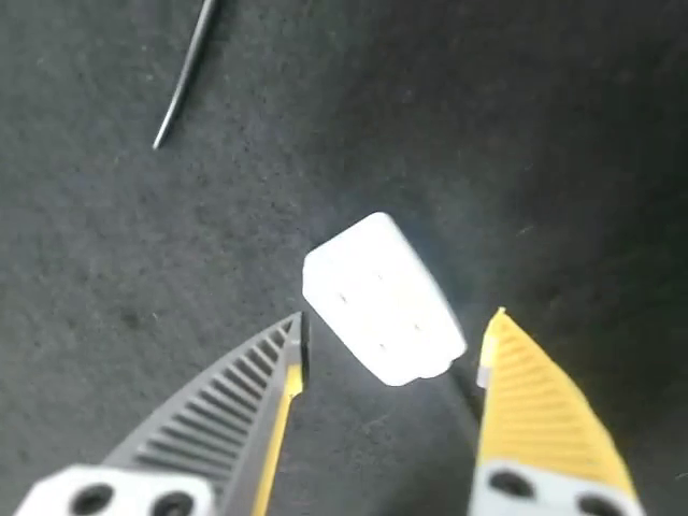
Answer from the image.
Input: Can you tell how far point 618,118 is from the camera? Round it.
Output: From where the picture was taken, point 618,118 is about 13 centimeters away.
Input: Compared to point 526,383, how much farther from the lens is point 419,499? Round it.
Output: Subtracting the depth of point 526,383 from that of point 419,499 gives 10 centimeters.
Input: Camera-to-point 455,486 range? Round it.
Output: Looking through the camera, point 455,486 is about 20 centimeters away.
